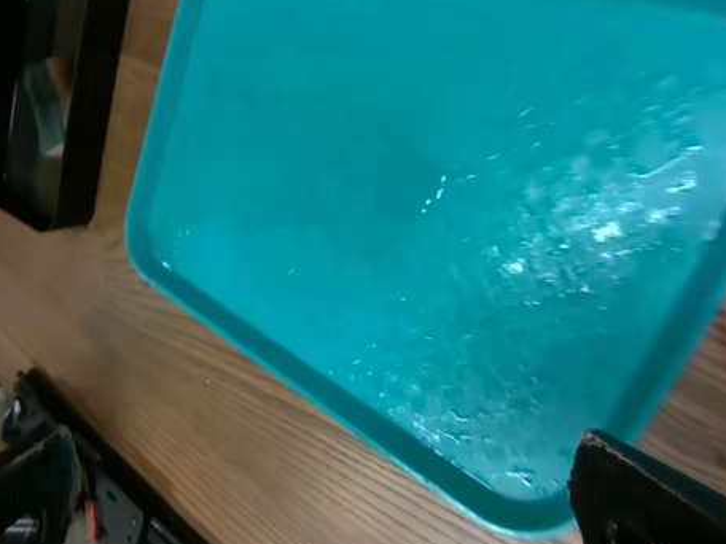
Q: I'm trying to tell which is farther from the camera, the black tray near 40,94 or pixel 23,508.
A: The black tray near 40,94 lies farther out.
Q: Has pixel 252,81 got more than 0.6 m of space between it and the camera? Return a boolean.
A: false
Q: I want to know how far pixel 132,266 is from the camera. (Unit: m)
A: About 0.470 m from the camera.
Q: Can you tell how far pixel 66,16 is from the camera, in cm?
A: I'd say 49.8 cm.
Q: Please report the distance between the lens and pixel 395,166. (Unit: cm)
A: The camera is 33.2 cm from pixel 395,166.
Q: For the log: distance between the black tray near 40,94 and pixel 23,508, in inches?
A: Roughly 23.1 in in a straight line.
